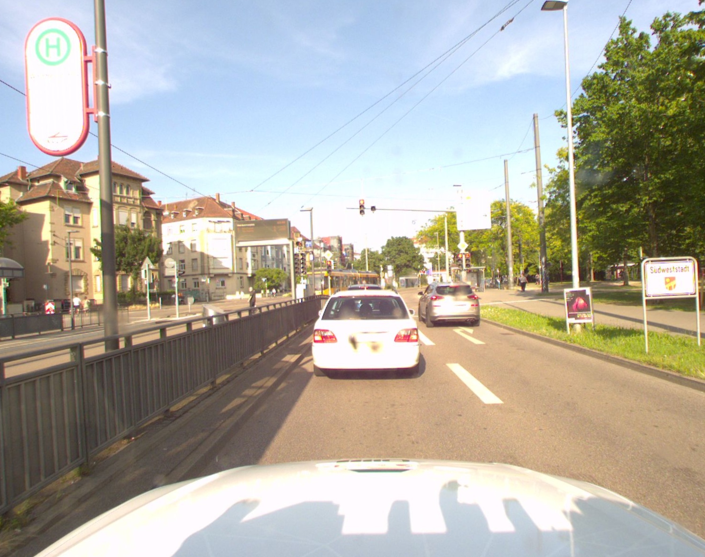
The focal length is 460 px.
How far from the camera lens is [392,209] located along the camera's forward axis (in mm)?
24689

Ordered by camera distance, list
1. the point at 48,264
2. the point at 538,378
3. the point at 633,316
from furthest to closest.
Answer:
the point at 48,264, the point at 633,316, the point at 538,378

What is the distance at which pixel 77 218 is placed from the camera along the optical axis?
53349 mm

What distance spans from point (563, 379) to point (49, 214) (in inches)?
2229

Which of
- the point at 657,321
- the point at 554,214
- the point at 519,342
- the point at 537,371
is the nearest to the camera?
the point at 537,371

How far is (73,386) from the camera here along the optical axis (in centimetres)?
336

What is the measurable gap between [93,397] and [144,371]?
0.81m

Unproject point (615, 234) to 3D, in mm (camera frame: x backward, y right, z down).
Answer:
(-20087, 11724, -1919)

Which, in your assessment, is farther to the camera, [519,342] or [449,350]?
[519,342]

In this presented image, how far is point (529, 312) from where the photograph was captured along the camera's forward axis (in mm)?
18131

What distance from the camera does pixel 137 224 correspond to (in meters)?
57.6

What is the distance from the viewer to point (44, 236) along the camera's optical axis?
5030cm

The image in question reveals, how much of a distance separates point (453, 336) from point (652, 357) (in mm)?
6357

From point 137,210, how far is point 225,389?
58.0 meters

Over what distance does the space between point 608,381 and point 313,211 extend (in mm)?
14640

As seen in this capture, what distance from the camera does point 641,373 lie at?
24.4ft

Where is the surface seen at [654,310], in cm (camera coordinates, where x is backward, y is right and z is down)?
(-1562, 1051, 111)

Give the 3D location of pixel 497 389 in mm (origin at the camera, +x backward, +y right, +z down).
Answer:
(-6556, 2107, 1598)

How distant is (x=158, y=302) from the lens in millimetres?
54728

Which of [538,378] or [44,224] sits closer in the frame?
[538,378]

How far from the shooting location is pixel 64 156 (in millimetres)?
4142

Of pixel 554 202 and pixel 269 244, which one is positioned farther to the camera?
pixel 554 202

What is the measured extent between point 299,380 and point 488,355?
438 centimetres
